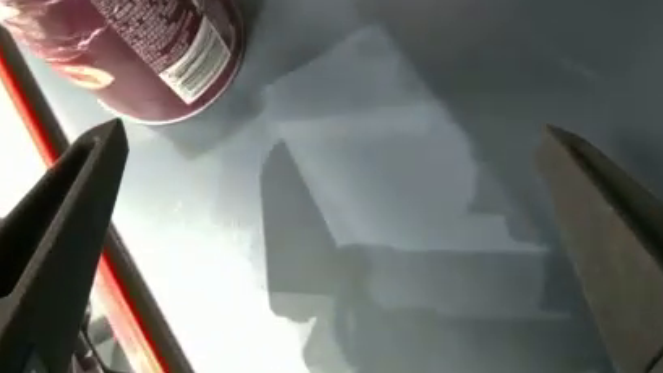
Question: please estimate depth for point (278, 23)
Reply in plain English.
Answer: From the viewpoint of this photo, point (278, 23) is 22.4 cm away.

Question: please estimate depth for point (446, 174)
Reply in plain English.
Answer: From the viewpoint of this photo, point (446, 174) is 21.0 cm away.

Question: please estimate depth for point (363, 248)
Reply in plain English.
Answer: From the viewpoint of this photo, point (363, 248) is 20.8 cm away.

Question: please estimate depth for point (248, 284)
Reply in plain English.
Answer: From the viewpoint of this photo, point (248, 284) is 20.9 cm away.

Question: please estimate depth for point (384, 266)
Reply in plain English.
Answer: From the viewpoint of this photo, point (384, 266) is 20.6 cm away.

